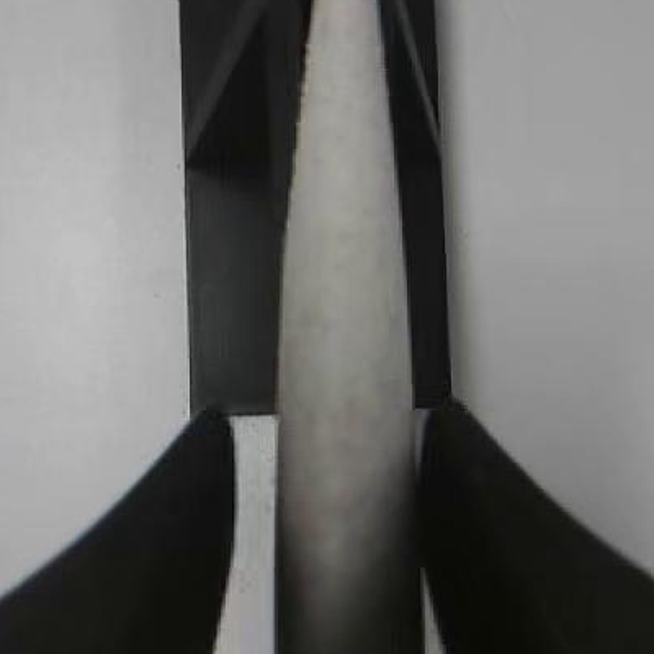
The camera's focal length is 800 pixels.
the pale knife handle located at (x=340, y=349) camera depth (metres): 0.10
